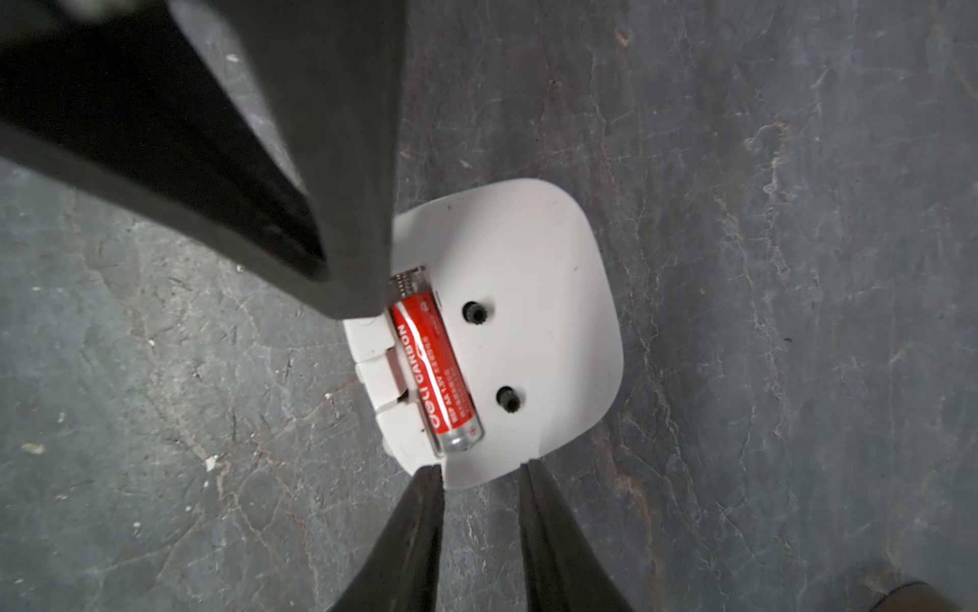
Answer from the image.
jaws-to-battery at (443,393) translation: 1 centimetre to the left, 1 centimetre up and 3 centimetres forward
